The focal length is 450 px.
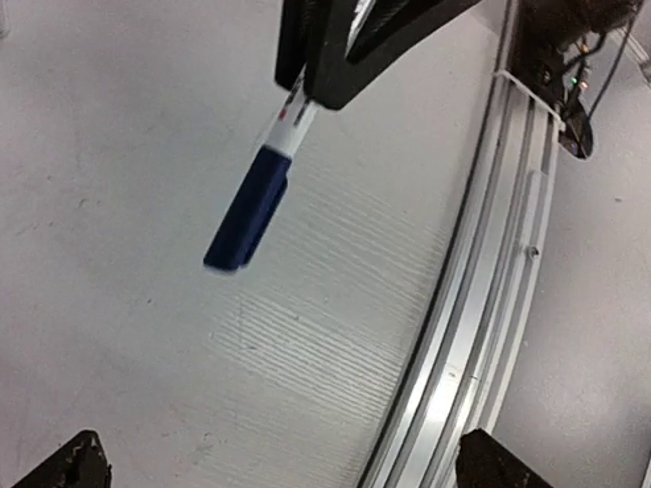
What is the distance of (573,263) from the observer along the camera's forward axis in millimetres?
404

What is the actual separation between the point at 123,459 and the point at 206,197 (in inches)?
6.86

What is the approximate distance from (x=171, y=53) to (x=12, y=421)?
0.268 metres

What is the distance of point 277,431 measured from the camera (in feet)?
0.888

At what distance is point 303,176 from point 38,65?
20.5cm

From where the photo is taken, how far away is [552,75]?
432 mm

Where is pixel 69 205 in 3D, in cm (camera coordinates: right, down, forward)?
(-15.7, -2.3, 24.5)

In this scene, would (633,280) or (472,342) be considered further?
(633,280)

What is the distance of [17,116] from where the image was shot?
238mm

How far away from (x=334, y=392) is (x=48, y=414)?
18.4 cm

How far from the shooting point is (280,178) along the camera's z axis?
13.7cm

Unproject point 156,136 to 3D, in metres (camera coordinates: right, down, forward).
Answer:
(-0.110, -0.071, 0.274)

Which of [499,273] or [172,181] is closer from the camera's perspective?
[172,181]

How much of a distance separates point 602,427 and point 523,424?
0.138 m

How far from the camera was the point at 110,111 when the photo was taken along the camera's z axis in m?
0.265

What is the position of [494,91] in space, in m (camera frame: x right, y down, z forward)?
(0.171, -0.150, 0.412)

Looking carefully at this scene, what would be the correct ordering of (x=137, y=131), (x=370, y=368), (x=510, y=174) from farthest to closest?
(x=510, y=174) > (x=370, y=368) > (x=137, y=131)

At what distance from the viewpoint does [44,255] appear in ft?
0.766

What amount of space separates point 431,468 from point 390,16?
11.57 inches

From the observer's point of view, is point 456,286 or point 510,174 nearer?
point 456,286

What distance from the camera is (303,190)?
30.9 centimetres

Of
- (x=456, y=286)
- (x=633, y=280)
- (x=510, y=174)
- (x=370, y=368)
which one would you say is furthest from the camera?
(x=633, y=280)

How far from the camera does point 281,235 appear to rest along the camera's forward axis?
11.68 inches
